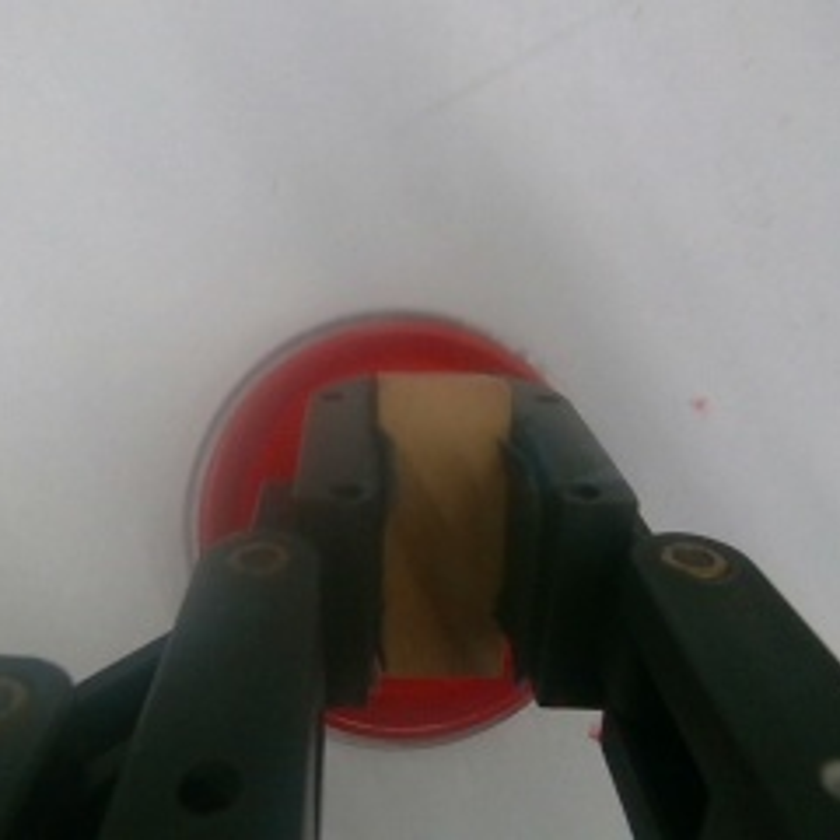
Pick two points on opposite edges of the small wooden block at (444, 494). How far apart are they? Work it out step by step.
Real size ≈ 3.9 cm
Edges: (444, 372), (444, 677)
Apparent size = 677 − 372 = 305 px
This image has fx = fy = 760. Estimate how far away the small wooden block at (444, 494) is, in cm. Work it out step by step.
Depth = focal length × real size ÷ apparent size = 760 × 3.9 ÷ 305 = 9.7 cm
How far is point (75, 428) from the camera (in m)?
0.146
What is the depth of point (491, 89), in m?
0.165
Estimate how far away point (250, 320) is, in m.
0.153
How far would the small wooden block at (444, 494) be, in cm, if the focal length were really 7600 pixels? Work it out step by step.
Depth = focal length × real size ÷ apparent size = 7600 × 3.9 ÷ 305 = 97.2 cm
